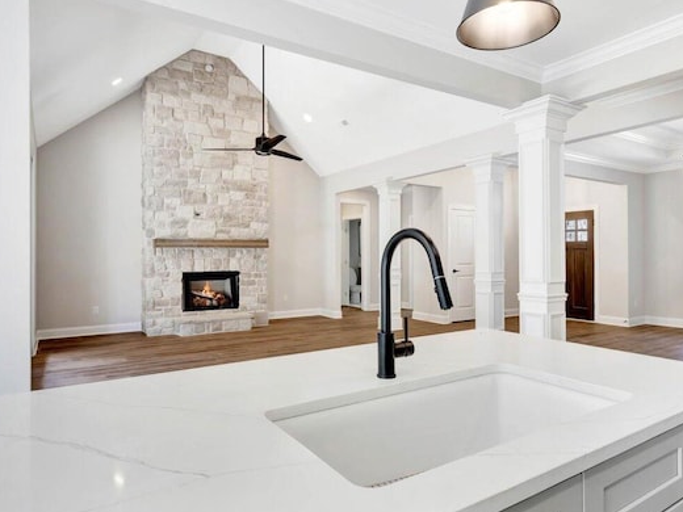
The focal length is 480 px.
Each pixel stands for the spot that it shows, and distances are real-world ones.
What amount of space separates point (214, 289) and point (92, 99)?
3.18m

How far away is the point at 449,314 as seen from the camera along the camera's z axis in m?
8.27

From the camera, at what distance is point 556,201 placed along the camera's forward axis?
3.59 meters

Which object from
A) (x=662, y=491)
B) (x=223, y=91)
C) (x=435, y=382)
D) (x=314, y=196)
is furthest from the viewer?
(x=314, y=196)

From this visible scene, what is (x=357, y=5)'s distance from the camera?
9.24 ft

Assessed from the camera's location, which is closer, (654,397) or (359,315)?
(654,397)

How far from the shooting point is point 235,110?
7.76 meters

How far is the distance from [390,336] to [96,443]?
27.1 inches

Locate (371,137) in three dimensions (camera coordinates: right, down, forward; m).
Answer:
(0.42, -1.70, 6.92)

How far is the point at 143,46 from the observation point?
530cm

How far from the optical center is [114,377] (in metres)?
4.56

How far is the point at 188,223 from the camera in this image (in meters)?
7.32

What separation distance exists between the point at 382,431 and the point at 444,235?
24.4ft

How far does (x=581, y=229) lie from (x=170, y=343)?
7163mm

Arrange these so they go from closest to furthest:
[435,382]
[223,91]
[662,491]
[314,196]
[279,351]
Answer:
1. [662,491]
2. [435,382]
3. [279,351]
4. [223,91]
5. [314,196]

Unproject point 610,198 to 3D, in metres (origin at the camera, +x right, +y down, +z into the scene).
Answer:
(4.55, -0.97, 8.09)

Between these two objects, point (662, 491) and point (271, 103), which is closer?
point (662, 491)

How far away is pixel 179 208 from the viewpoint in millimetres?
7246

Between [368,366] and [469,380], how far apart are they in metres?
0.29

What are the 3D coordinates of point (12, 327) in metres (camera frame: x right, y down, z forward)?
(-1.30, 0.28, 1.94)

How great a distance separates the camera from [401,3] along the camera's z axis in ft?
9.22

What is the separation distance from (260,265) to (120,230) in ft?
7.07

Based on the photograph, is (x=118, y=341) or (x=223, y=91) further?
(x=223, y=91)
